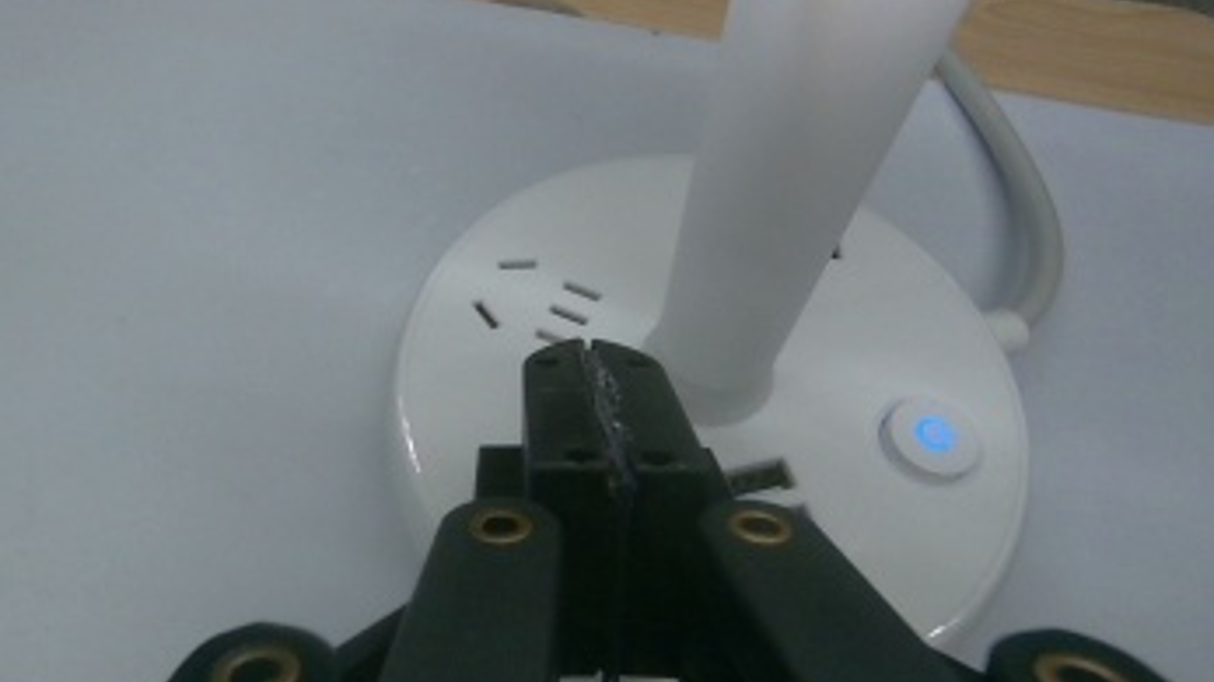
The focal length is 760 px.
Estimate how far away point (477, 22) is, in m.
0.251
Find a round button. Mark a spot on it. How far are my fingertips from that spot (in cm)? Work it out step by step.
Where the fingertips would meet: at (569, 411), depth ~ 11.2 cm
Round button: at (928, 442), depth ~ 13.4 cm
Forward = object depth - fingertip depth = 13.4 - 11.2 = 2.2 cm
Right of the fingertips ~ 6.6 cm
Down from the fingertips ~ 0.7 cm
Straight-line distance = sqrt(forward**2 + right**2 + down**2) = sqrt(2.2**2 + 6.6**2 + 0.7**2) = 7.0 cm
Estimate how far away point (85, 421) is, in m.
0.172
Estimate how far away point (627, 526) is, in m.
0.077
